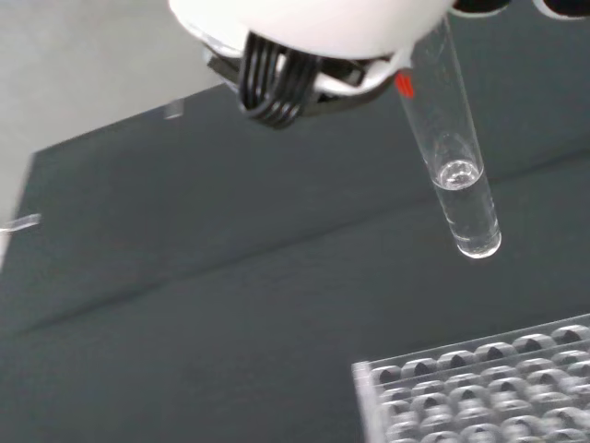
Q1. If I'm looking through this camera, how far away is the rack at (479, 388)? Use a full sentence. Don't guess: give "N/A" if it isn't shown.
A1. The rack at (479, 388) appears at a camera distance of 40.7 cm.

